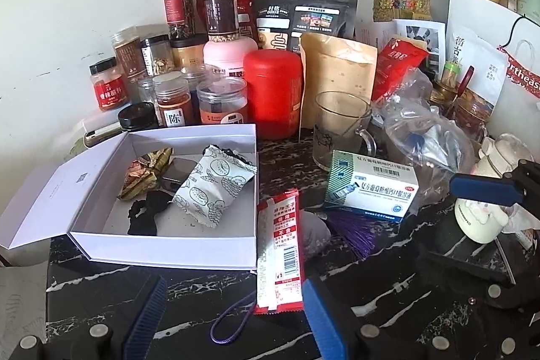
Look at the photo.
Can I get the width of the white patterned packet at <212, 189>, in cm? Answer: 6.5cm wide.
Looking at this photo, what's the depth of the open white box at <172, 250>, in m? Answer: Maybe 0.275m.
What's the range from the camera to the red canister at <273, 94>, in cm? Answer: I'd say 40.0cm.
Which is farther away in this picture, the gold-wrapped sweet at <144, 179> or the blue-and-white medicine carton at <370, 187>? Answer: The gold-wrapped sweet is more distant.
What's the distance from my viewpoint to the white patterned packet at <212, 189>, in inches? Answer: The white patterned packet at <212, 189> sits about 12.4in away.
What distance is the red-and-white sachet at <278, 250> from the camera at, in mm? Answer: It's roughly 271mm from the lens.
